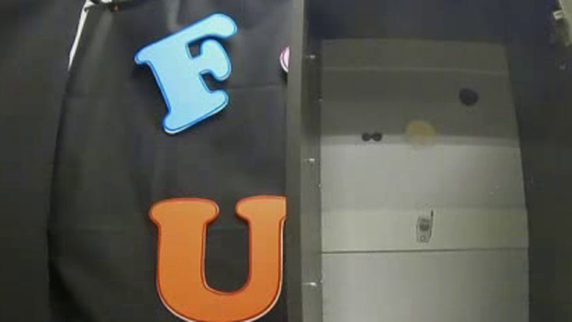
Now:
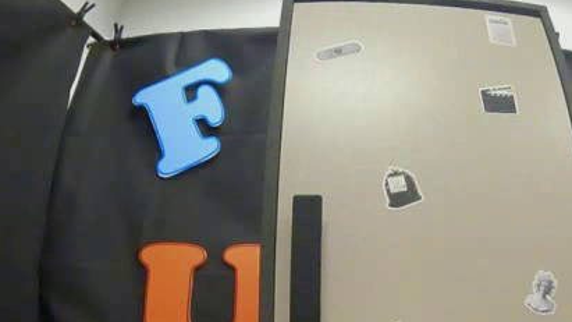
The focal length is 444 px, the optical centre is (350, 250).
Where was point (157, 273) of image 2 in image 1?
[169, 231]
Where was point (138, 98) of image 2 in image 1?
[140, 56]
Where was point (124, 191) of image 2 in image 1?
[131, 150]
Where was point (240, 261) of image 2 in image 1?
[252, 214]
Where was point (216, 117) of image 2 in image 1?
[222, 71]
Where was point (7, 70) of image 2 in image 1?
[5, 38]
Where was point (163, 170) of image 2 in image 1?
[170, 127]
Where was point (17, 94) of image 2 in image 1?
[16, 61]
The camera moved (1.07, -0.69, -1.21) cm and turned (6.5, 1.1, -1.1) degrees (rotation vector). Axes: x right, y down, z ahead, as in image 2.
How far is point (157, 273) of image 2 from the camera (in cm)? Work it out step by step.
Match in image 1: (169, 231)
Lens distortion: too large to triangulate
Depth by eye ≈ 89.2 cm
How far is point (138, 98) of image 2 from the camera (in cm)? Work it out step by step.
Match in image 1: (140, 56)
Lens distortion: too large to triangulate
Depth by eye ≈ 100.5 cm
